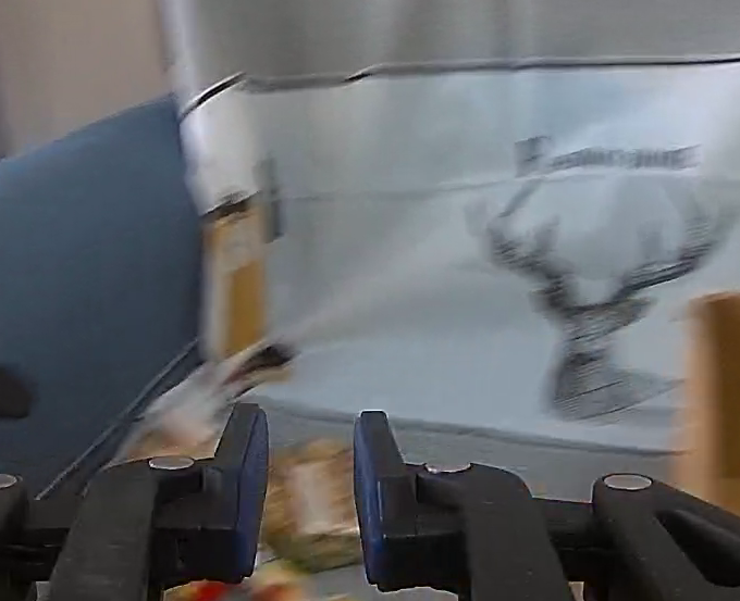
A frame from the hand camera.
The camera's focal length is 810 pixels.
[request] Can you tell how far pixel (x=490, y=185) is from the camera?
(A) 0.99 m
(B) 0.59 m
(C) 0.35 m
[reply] B
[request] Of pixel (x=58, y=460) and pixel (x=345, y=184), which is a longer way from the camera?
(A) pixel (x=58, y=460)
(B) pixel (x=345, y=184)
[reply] B
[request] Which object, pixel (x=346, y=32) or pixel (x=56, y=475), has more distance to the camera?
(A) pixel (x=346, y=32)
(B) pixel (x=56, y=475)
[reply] A
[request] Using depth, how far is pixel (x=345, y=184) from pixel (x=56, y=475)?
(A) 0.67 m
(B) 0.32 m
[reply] B
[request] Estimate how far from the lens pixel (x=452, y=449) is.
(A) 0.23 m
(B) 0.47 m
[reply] B
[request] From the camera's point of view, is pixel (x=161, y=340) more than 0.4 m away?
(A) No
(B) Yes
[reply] B
